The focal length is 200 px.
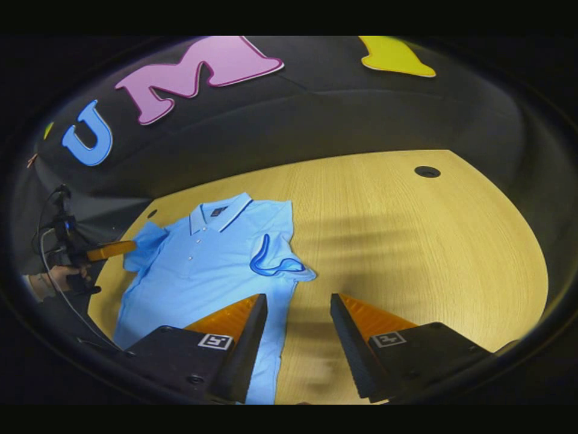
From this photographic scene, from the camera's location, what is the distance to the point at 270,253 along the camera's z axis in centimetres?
29.2

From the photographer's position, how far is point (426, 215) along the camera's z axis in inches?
10.64

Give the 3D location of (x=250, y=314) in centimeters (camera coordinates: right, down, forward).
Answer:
(-2.5, 7.1, 10.7)

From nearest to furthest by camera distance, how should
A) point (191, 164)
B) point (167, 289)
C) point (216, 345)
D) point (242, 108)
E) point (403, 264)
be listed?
point (216, 345) < point (403, 264) < point (167, 289) < point (242, 108) < point (191, 164)

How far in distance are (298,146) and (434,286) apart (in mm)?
488

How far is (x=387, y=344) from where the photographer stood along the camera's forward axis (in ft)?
0.191

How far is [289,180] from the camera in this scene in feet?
1.605

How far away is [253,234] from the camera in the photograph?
358mm

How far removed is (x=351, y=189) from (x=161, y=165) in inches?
24.65

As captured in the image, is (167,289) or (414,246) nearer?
(414,246)

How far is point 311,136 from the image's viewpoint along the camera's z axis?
0.471 metres

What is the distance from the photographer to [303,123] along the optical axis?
43.4 cm

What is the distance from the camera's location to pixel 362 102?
35.6cm

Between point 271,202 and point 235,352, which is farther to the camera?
point 271,202

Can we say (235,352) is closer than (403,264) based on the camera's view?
Yes

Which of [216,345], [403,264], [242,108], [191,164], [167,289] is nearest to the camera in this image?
[216,345]

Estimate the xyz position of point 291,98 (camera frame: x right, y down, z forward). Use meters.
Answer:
(0.002, -0.313, 0.369)

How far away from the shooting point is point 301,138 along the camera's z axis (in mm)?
481

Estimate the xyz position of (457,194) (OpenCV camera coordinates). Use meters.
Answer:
(0.340, -0.054, 0.276)

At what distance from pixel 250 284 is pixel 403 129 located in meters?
0.546

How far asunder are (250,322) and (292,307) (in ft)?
0.467

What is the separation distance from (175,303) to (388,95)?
26.22 inches

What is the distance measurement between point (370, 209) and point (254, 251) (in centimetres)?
22.0
